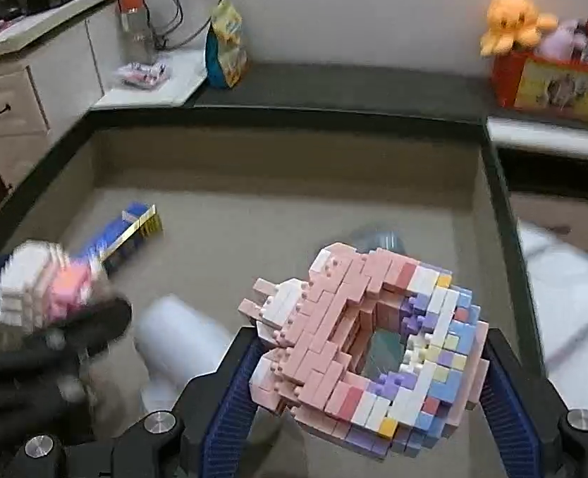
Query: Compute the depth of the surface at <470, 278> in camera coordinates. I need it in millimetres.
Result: Roughly 211 mm
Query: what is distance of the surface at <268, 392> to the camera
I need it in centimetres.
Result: Roughly 10 cm
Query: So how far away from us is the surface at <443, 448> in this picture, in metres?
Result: Roughly 0.16 m
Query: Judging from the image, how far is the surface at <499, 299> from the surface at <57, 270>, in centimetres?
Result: Roughly 18 cm
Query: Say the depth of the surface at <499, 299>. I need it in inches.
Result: Roughly 7 in
